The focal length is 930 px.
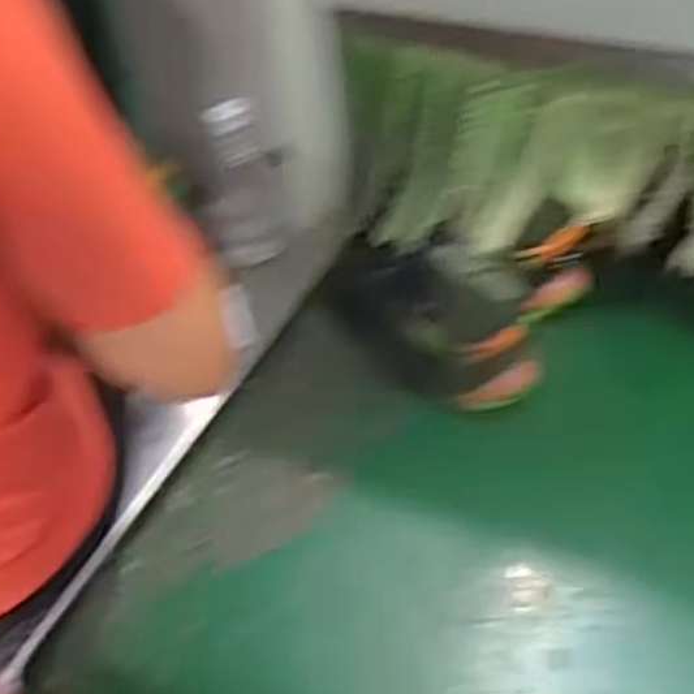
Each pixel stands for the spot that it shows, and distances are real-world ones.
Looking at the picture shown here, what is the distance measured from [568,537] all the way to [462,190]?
342mm

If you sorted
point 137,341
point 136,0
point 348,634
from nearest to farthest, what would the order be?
point 137,341 → point 348,634 → point 136,0

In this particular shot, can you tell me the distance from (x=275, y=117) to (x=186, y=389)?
17.93 inches

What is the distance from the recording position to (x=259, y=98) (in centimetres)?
95.4

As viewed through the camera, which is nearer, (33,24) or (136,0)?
(33,24)

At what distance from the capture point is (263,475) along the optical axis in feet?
2.746

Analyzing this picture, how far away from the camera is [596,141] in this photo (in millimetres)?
851

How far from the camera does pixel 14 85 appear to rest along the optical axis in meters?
0.458

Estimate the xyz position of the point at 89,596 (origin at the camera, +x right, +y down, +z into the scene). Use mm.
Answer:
(-212, 206, 748)

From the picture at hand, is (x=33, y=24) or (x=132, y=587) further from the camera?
(x=132, y=587)

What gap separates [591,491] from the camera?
0.835 m

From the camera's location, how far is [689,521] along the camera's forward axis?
2.635 ft

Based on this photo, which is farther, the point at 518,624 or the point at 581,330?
the point at 581,330

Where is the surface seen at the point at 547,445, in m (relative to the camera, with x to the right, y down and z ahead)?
(0.184, 0.091, 0.857)

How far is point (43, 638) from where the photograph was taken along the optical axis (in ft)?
2.348

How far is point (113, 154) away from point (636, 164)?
518 millimetres

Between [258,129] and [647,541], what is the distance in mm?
546

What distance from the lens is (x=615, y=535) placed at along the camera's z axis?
814 mm

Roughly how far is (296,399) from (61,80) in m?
0.456

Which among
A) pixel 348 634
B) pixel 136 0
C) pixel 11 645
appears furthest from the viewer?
pixel 136 0

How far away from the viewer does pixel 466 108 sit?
89.2 cm

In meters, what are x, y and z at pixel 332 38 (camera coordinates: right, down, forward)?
(-0.015, -0.304, 0.928)
